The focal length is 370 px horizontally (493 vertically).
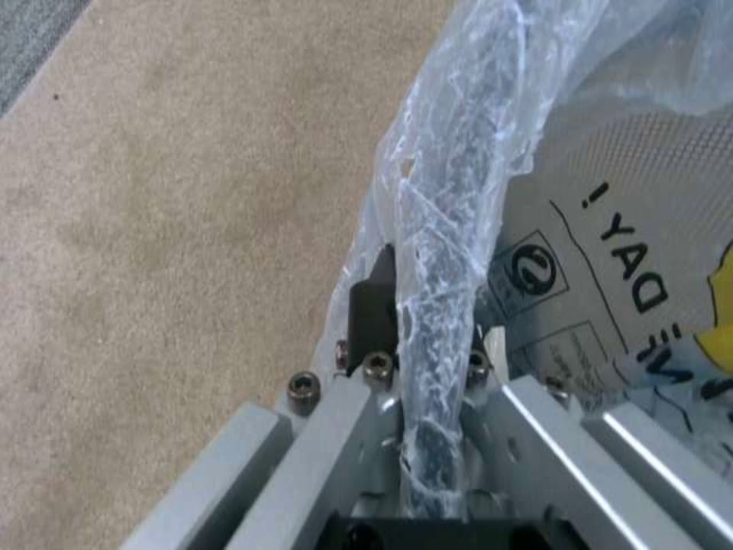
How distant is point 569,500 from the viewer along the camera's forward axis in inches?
2.88

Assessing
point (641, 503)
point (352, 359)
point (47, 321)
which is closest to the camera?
point (641, 503)

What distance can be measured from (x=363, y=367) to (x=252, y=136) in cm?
36.2

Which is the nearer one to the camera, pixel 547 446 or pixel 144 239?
pixel 547 446

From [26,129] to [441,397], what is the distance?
569mm

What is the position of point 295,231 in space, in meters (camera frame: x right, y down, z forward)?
(-0.075, -0.036, 0.400)

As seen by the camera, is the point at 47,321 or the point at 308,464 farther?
the point at 47,321

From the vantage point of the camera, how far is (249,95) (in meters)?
0.432

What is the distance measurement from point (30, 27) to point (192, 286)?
0.391m

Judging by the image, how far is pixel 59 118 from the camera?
1.448ft

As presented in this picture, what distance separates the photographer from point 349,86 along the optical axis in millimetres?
429

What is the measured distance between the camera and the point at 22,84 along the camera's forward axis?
1.521 ft

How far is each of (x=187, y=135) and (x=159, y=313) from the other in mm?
155

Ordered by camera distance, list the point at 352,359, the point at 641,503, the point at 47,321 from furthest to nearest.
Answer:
the point at 47,321 → the point at 352,359 → the point at 641,503

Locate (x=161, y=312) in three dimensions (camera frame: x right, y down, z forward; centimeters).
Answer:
(-21.4, 2.9, 38.9)

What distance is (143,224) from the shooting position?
40.7 centimetres

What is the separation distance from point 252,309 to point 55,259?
228 millimetres

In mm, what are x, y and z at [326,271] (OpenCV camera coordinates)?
(-41, -4, 391)

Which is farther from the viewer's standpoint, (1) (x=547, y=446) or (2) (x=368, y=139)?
(2) (x=368, y=139)

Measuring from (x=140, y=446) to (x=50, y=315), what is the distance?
0.151 meters

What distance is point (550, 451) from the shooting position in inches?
3.06

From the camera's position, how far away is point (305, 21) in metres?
0.451

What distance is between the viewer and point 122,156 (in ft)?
1.393
